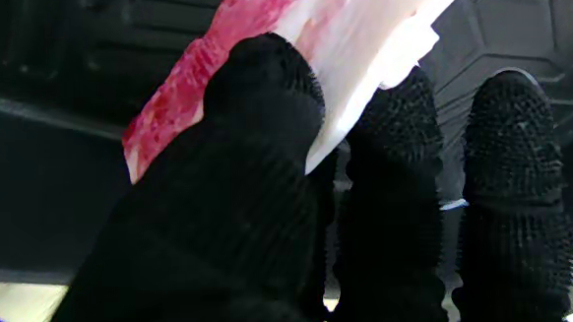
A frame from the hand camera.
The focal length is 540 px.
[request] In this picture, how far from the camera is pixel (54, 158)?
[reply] 0.196 m
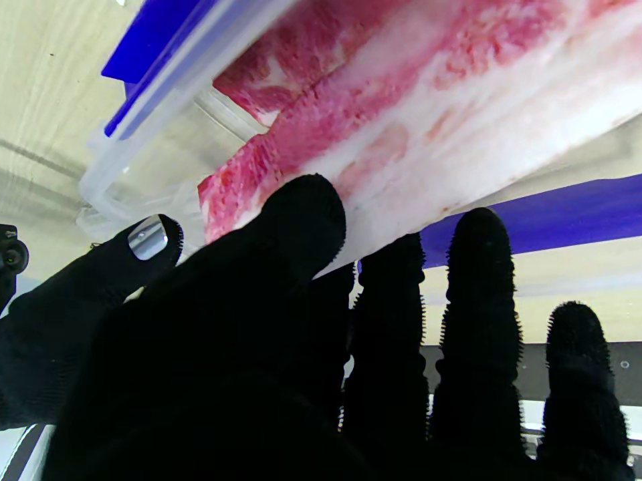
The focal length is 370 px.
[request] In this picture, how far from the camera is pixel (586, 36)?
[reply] 0.074 m
